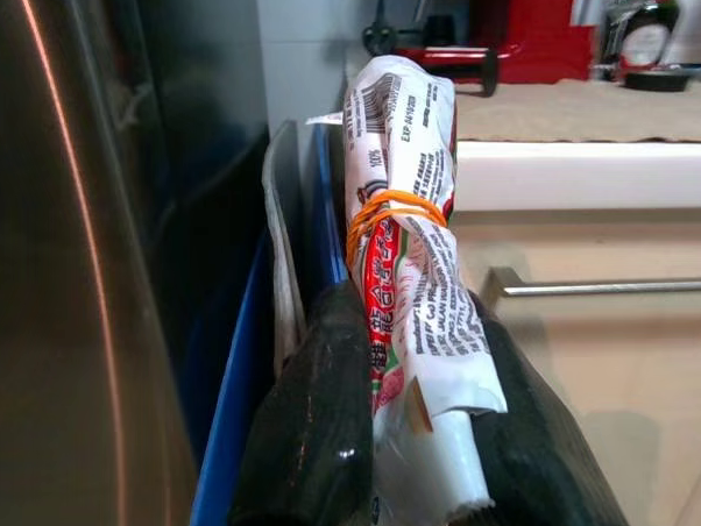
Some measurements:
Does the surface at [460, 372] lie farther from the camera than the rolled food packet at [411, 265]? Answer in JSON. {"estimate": false}
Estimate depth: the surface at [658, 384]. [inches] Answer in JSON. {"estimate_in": 15.3}
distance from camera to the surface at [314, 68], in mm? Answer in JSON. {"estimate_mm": 796}
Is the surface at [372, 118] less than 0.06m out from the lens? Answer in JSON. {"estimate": false}
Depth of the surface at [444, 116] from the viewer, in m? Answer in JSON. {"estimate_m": 0.132}
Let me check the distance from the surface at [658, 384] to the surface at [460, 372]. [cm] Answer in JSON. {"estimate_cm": 41.5}
